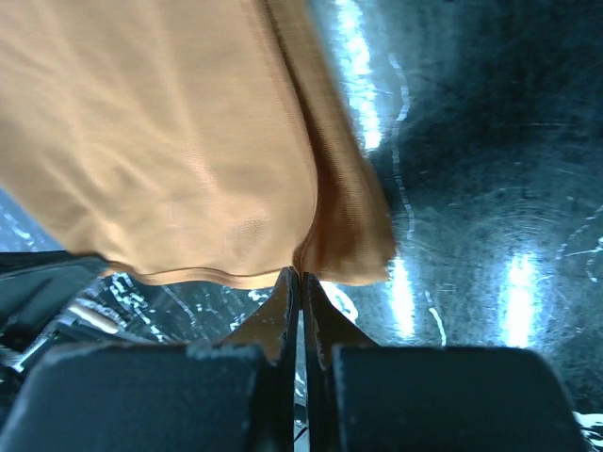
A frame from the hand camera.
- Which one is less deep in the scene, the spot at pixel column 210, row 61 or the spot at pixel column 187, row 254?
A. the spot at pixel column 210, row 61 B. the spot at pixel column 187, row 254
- A.
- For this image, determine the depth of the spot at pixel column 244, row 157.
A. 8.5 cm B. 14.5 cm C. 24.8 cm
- B.
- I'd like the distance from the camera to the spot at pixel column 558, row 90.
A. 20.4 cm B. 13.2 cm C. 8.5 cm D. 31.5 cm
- C.
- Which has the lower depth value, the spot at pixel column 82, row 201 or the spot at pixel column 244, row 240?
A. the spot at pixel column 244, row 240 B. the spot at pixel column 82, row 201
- A.
